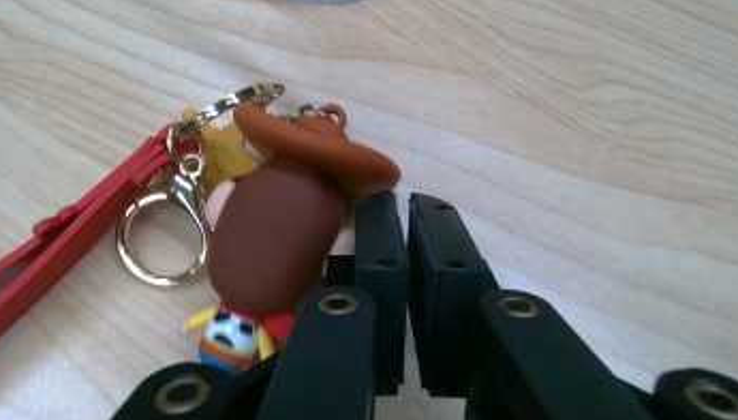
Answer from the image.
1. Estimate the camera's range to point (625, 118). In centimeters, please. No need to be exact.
around 15 cm
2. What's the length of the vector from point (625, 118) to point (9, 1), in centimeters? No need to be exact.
around 19 cm
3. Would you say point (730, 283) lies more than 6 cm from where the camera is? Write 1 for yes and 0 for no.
1
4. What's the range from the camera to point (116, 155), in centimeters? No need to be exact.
around 13 cm
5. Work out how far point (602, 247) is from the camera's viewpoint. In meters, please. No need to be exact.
around 0.13 m
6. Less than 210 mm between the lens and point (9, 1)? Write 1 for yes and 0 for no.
1
